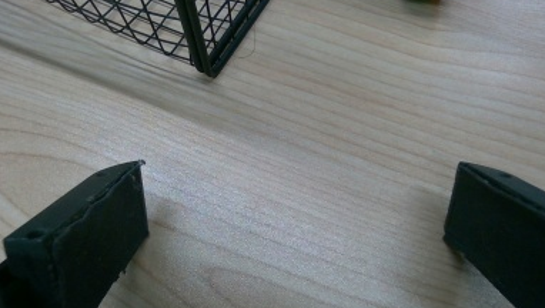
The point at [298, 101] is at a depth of 117 mm.
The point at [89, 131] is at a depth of 111 mm.
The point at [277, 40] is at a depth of 131 mm.
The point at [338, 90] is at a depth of 120 mm.
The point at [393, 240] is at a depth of 95 mm.
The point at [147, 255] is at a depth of 93 mm.
